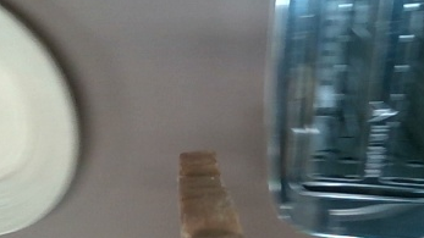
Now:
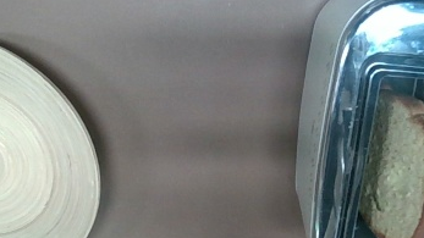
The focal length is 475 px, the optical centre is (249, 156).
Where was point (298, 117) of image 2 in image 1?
hidden
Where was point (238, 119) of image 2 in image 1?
[214, 59]
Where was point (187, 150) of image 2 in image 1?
[163, 94]
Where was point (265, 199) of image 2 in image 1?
[246, 145]
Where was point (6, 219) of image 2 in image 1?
out of view
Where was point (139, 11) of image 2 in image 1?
out of view
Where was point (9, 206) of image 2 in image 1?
out of view
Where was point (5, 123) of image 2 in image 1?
out of view
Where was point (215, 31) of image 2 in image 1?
out of view
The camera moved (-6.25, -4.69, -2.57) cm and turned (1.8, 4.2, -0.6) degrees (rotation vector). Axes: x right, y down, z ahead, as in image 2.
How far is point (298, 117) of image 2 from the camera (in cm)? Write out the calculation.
Match in image 1: hidden, so can't triangulate
Estimated depth: about 53.1 cm
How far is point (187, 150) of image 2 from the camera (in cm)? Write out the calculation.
Match in image 1: (163, 94)
Lens distortion: small
With the camera's turn undone = (163, 94) rotated by (-1.8, -4.2, 0.6) degrees = (127, 107)
Disparity in x = 127 - 187 = -60 px
Pixels from centre = 127 - 249 = -122 px
Depth = (focal length * move right - pixels from centre * move ahead) / disparity = (475 * (-6.25) - (-122) * (-2.57)) / (-60) = (-2968.75 - 313.54) / (-60) = -3282.29 / (-60) = 54.7 cm
